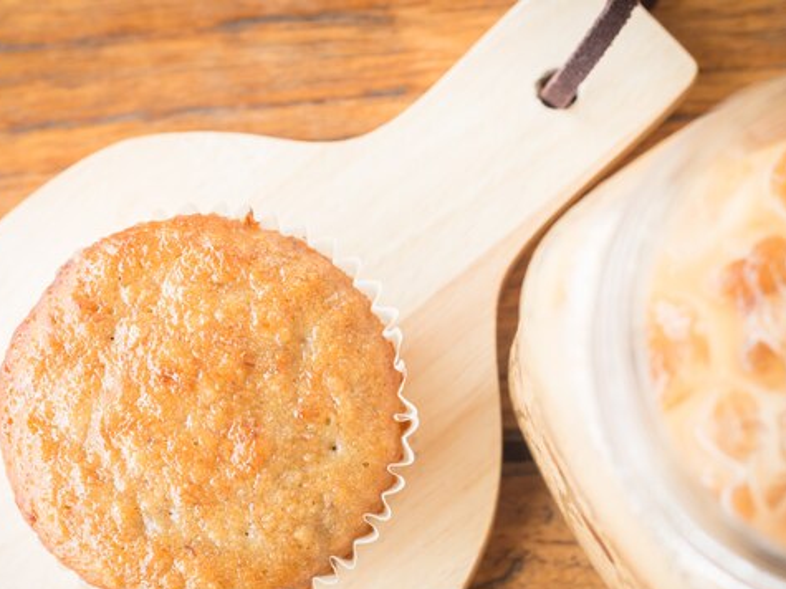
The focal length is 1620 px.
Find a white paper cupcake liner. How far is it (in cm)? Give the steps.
Location: (402, 417)
Edges: (320, 239), (330, 583)
Apparent span = √((330 − 320)² + (583 − 239)²) = 344 px
Real span ≈ 6.0 cm
Depth = focal length × real span ÷ apparent span = 1620 × 6.0 ÷ 344 = 28.3 cm
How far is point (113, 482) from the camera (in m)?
0.261
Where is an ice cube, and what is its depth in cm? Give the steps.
Location: (675, 349)
Edges: (672, 300), (675, 402)
Apparent span = √((675 − 672)² + (402 − 300)²) = 102 px
Real span ≈ 1.4 cm
Depth = focal length × real span ÷ apparent span = 1620 × 1.4 ÷ 102 = 22.2 cm
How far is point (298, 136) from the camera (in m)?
0.296
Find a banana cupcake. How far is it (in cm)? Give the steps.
Location: (199, 414)
Edges: (0, 430), (401, 397)
Apparent span = √((401 − 0)² + (430 − 397)²) = 402 px
Real span ≈ 6.5 cm
Depth = focal length × real span ÷ apparent span = 1620 × 6.5 ÷ 402 = 26.2 cm
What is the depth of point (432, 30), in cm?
29.4
